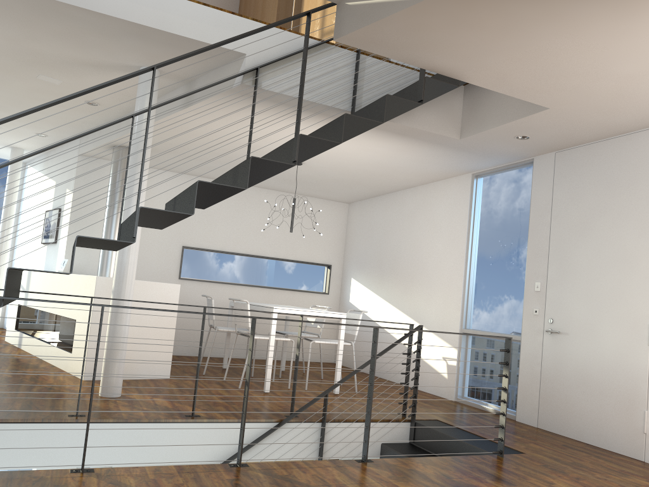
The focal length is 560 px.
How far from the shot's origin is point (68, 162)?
21.8 feet

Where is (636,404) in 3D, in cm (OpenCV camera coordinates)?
(203, 95, 366)

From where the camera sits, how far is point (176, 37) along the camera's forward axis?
3.61 metres

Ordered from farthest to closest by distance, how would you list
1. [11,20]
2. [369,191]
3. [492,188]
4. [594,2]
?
[369,191] > [492,188] > [11,20] > [594,2]

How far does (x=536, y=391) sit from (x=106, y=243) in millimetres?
3395

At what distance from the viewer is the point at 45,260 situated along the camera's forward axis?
6.82m

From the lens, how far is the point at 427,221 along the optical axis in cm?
605

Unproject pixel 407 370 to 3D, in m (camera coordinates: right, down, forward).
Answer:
(0.64, 0.86, 4.32)

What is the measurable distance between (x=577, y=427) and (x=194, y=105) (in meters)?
3.69

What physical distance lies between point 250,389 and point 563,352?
2554mm

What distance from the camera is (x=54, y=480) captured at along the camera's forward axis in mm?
2251

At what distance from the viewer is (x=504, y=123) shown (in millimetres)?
4031

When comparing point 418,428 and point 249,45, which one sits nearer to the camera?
point 249,45

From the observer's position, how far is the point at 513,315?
4.84 meters

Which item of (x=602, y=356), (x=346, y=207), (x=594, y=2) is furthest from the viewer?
(x=346, y=207)

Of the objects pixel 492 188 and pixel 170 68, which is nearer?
pixel 170 68

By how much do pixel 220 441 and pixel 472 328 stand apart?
271 cm

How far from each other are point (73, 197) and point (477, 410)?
4.85 metres

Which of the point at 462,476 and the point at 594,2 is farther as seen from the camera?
the point at 462,476

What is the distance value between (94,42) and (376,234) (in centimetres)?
407

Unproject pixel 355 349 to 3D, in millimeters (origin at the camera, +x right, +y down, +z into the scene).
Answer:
(399, 1154, 7142)

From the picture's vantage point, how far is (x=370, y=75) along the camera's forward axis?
415cm

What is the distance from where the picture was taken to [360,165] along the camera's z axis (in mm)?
5600
